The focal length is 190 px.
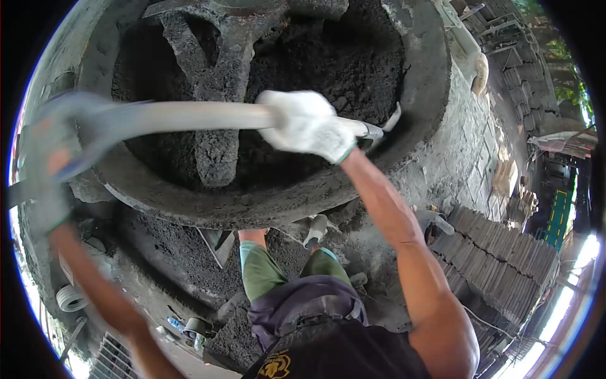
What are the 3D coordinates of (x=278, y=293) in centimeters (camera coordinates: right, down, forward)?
(-8.4, 29.3, 50.9)

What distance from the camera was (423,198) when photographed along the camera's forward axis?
1.61 m

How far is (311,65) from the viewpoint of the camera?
25.85 inches

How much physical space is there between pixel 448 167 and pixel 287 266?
6.222 feet

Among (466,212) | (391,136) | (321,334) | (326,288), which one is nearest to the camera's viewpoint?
(321,334)

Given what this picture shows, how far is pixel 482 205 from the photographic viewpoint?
2003 mm

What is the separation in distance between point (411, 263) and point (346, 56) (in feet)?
2.65

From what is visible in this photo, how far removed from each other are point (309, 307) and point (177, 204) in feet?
1.48

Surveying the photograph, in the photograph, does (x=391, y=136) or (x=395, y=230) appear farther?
(x=391, y=136)

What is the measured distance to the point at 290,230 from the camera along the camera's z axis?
49.06 inches

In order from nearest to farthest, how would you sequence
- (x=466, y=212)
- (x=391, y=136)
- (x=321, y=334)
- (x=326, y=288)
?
(x=321, y=334) < (x=326, y=288) < (x=391, y=136) < (x=466, y=212)

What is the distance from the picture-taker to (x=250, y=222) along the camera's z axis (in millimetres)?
450

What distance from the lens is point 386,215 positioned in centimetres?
30.6

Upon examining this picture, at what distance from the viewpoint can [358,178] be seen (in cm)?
29.8

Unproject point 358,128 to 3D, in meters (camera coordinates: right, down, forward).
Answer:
(0.115, -0.143, 0.407)

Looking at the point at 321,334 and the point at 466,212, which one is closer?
the point at 321,334

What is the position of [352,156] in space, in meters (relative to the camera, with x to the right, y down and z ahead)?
(0.072, -0.056, 0.297)

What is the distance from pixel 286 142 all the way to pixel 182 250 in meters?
1.35

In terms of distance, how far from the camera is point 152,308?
1.30 meters

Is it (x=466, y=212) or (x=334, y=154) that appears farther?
(x=466, y=212)

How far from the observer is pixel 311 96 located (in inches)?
10.94

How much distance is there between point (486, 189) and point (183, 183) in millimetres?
3408

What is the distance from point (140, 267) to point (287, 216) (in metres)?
1.94
